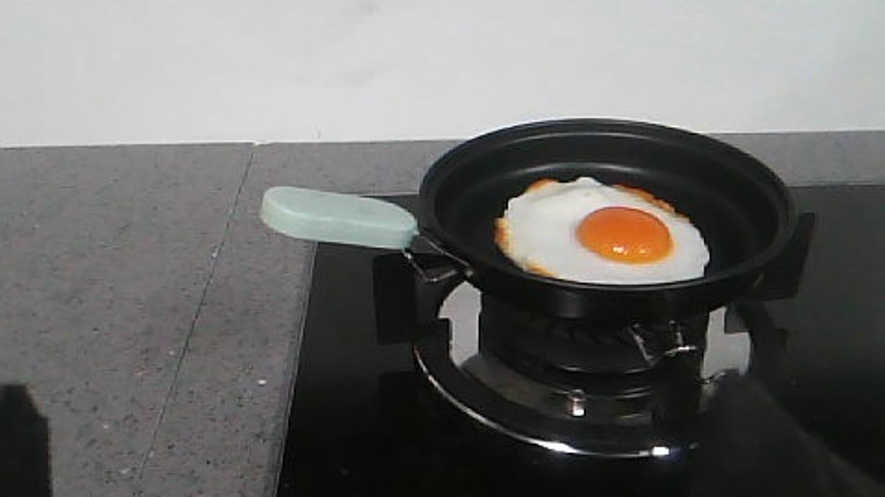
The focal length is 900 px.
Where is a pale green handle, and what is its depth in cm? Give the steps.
Location: (322, 217)
Endpoints: (261, 208), (416, 229)
Size in pixels = √((416 − 261)² + (229 − 208)²) = 156 px
Physical size ≈ 6.2 cm
Distance = focal length × physical size ÷ size in pixels = 900 × 6.2 ÷ 156 = 35.8 cm
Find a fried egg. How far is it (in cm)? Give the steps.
Location: (581, 231)
Endpoints: (496, 230), (699, 230)
Size in pixels = 699 − 496 = 203 px
Physical size ≈ 9.1 cm
Distance = focal length × physical size ÷ size in pixels = 900 × 9.1 ÷ 203 = 40.3 cm
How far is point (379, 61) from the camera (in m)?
0.670
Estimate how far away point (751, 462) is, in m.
0.096
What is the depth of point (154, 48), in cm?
66.4
